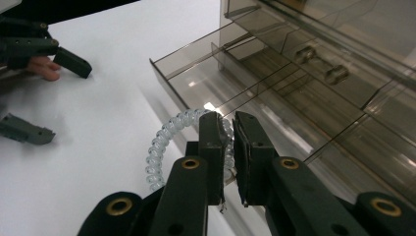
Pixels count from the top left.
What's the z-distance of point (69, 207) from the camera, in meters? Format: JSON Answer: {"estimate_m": 0.176}
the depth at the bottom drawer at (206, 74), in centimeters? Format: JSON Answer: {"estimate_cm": 26.8}
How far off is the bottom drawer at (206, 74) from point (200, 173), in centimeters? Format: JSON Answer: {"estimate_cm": 21.5}
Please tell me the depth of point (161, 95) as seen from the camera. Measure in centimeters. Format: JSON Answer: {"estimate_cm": 24.9}
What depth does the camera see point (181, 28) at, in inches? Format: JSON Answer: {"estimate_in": 13.0}
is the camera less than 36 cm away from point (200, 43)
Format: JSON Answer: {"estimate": true}
